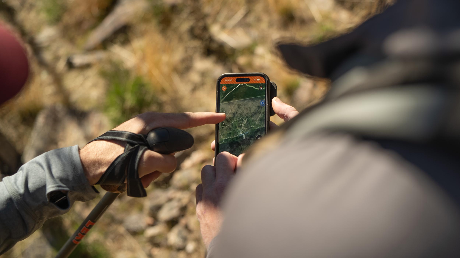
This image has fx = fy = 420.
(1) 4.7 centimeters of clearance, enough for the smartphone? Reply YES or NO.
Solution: NO
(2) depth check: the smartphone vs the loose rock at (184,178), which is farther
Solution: the loose rock
